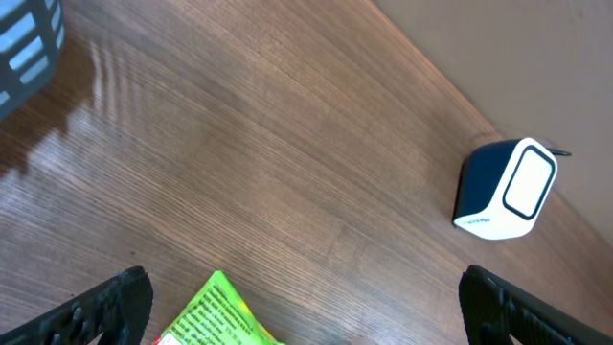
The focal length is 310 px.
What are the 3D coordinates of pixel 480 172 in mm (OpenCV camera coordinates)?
(222, -1, 398)

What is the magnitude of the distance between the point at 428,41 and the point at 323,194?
275 millimetres

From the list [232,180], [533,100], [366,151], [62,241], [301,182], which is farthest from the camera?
[533,100]

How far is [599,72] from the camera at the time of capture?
1.197 ft

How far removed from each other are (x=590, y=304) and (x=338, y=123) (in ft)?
1.911

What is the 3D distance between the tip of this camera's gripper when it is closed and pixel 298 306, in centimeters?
22.3

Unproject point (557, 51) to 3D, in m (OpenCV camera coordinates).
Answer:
(0.298, -0.146, 0.366)

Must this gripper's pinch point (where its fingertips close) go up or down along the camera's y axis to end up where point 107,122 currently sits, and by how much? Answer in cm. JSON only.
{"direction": "up", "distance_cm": 7.5}

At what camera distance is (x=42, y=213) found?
0.720 ft

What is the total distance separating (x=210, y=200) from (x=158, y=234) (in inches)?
1.94

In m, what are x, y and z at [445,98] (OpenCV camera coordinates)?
(0.201, -0.110, 0.451)

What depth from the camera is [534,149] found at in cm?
37.5

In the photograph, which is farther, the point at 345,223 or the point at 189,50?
the point at 345,223

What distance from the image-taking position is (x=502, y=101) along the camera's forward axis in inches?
17.99

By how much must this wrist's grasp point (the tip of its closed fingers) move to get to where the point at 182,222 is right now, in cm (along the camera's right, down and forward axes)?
(-10.5, 0.8, 16.6)

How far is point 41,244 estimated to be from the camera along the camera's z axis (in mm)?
217

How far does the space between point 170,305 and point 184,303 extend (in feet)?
0.033

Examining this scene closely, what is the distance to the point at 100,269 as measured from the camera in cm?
23.0

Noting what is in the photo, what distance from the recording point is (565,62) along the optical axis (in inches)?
14.66

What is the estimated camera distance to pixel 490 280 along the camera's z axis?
81mm

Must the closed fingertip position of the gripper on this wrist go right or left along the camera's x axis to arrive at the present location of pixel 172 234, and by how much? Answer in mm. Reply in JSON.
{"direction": "left", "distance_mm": 111}

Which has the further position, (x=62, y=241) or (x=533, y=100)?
(x=533, y=100)

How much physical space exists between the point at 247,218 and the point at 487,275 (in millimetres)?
230

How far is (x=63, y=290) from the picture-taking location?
21.8 centimetres

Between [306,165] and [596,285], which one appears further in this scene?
[596,285]

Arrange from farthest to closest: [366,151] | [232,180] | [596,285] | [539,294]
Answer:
[596,285] → [539,294] → [366,151] → [232,180]

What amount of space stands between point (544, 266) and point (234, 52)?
1.861 ft
